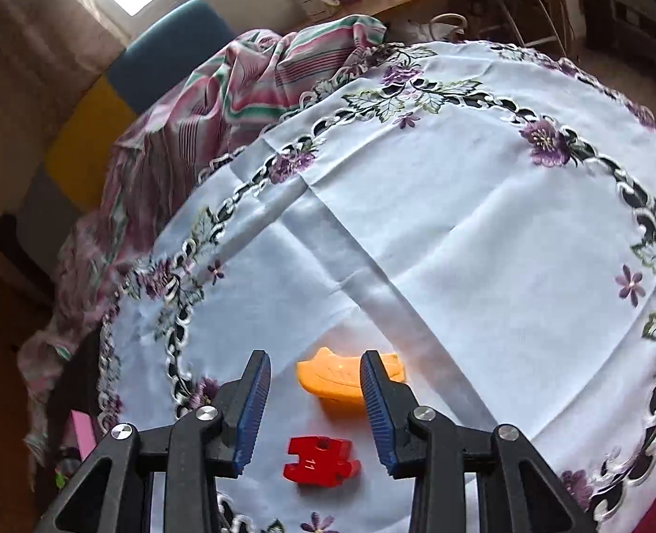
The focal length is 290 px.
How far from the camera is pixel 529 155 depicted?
195 mm

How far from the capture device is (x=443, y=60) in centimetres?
31.5

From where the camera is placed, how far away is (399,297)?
195 mm

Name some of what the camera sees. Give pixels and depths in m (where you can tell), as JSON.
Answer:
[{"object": "striped pink cloth", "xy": [226, 91]}, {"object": "white embroidered tablecloth", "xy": [463, 214], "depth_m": 0.203}]

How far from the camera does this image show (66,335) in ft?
1.978

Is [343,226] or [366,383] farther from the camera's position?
[343,226]

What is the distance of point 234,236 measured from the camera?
312mm

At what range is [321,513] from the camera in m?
0.137

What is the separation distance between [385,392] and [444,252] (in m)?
0.136

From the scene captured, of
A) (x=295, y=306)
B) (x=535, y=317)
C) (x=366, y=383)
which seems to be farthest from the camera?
(x=295, y=306)

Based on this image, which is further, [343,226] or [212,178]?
[212,178]

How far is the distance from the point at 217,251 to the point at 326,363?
20.2 centimetres

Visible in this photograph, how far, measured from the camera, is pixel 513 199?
0.616 ft

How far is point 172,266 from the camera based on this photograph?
0.350 m

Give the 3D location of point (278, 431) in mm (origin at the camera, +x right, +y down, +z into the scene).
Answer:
(-35, 120, 184)

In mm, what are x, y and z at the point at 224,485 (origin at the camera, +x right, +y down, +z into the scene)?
(-82, 176, 174)

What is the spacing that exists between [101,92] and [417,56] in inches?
34.65

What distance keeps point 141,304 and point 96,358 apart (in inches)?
6.41
